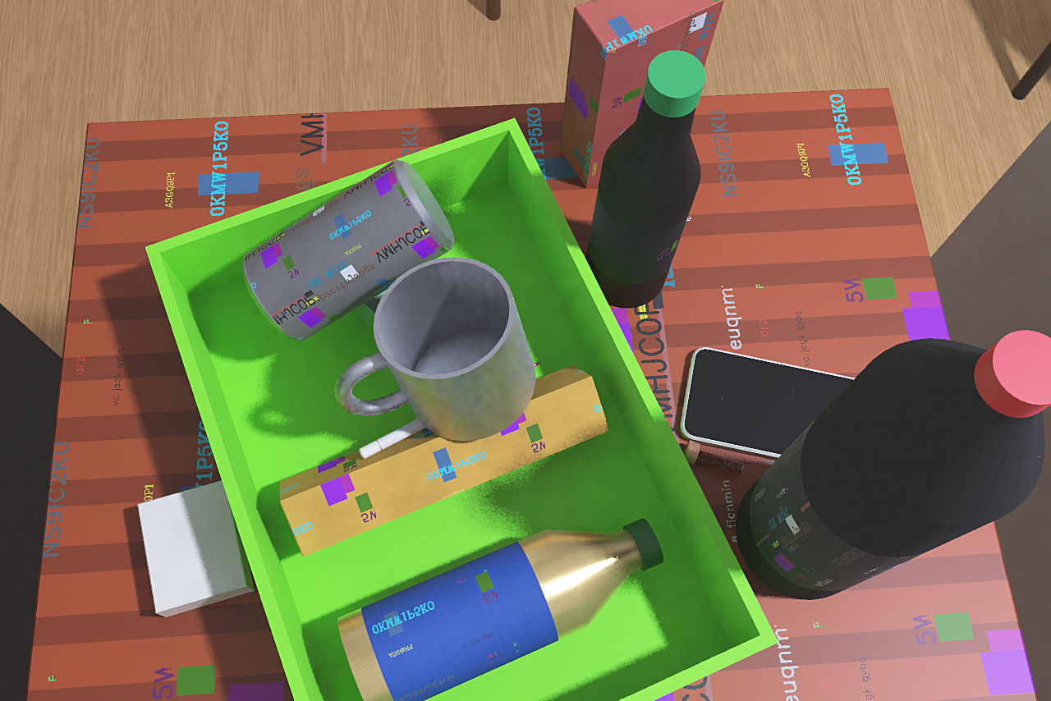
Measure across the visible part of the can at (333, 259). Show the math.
Physical span ≈ 12.9 cm
Opposite edges: (257, 306), (434, 197)
Span in pixels = √((434 − 257)² + (306 − 197)²) = 208 px
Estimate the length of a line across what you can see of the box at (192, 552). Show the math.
Physical span ≈ 7.4 cm
Opposite edges: (175, 493), (207, 604)
Span in pixels = √((207 − 175)² + (604 − 493)²) = 116 px
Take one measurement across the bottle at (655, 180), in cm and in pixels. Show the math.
Physical span ≈ 5.7 cm
Opposite edges: (603, 163), (695, 194)
Span in pixels = √((695 − 603)² + (194 − 163)²) = 97 px
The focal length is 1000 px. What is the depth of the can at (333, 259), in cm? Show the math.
Distance from the camera = focal length × physical span / span in pixels = 1000 × 12.9 / 208 = 62.0 cm
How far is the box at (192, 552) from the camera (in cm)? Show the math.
Distance from the camera = focal length × physical span / span in pixels = 1000 × 7.4 / 116 = 63.8 cm
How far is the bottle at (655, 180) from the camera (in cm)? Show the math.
Distance from the camera = focal length × physical span / span in pixels = 1000 × 5.7 / 97 = 58.8 cm
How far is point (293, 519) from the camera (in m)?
0.612
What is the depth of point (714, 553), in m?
0.596
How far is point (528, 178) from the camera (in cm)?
68.8
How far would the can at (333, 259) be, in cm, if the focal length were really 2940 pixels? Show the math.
Distance from the camera = focal length × physical span / span in pixels = 2940 × 12.9 / 208 = 182.3 cm
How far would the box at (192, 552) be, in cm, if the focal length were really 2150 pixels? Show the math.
Distance from the camera = focal length × physical span / span in pixels = 2150 × 7.4 / 116 = 137.2 cm
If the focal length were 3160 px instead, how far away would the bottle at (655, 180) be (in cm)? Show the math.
Distance from the camera = focal length × physical span / span in pixels = 3160 × 5.7 / 97 = 185.7 cm
